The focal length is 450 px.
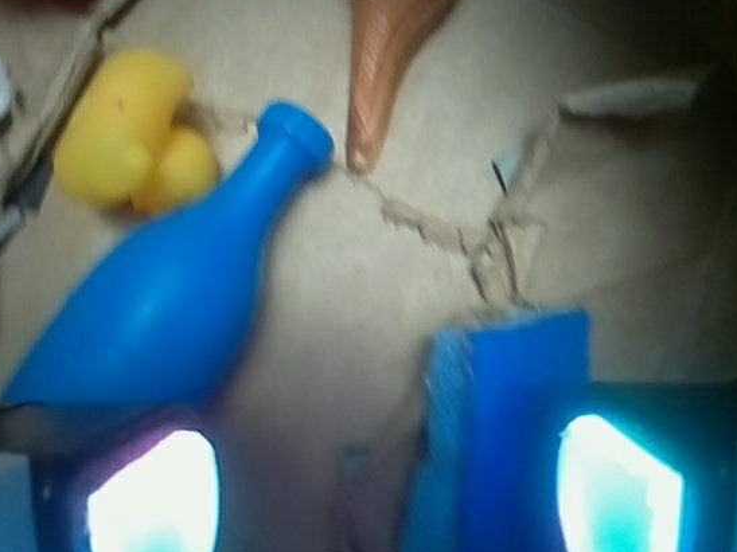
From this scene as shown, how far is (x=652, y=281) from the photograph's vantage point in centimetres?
10.4

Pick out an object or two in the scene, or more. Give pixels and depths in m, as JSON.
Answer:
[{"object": "blue bottle", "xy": [172, 294], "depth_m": 0.079}, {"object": "yellow toy", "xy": [124, 134], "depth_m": 0.076}, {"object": "blue sponge", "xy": [503, 441], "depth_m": 0.080}]

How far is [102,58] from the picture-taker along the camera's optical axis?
99 millimetres

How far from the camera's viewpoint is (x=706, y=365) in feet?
0.332

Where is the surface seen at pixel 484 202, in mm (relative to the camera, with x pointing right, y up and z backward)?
(28, 18, -107)

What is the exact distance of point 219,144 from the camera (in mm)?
103

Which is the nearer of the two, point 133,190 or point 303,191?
point 133,190

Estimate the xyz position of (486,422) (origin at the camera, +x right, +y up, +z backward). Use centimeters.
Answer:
(2.1, -2.6, -7.9)

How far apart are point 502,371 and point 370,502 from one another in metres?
0.048

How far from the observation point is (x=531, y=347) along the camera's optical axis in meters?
0.083

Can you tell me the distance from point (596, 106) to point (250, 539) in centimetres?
12.4

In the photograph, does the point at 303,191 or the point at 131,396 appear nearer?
the point at 131,396

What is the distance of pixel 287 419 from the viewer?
0.341 ft

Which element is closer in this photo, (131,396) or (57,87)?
(131,396)

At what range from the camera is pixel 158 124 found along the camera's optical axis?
0.079 m

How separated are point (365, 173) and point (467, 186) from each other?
25 millimetres

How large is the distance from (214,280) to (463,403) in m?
0.052

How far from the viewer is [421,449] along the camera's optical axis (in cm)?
10.0
